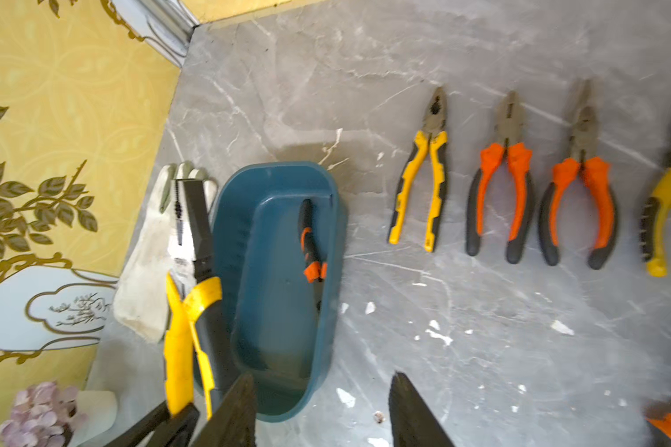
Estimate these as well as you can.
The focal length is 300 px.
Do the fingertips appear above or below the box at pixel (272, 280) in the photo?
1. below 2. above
1. below
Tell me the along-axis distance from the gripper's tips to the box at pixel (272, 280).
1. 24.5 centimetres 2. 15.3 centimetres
1. 24.5 centimetres
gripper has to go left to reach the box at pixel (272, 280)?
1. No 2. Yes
2. Yes
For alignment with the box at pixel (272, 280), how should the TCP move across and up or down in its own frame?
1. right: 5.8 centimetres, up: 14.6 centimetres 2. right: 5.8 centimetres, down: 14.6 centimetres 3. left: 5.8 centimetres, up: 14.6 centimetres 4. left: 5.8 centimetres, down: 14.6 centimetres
4. left: 5.8 centimetres, down: 14.6 centimetres
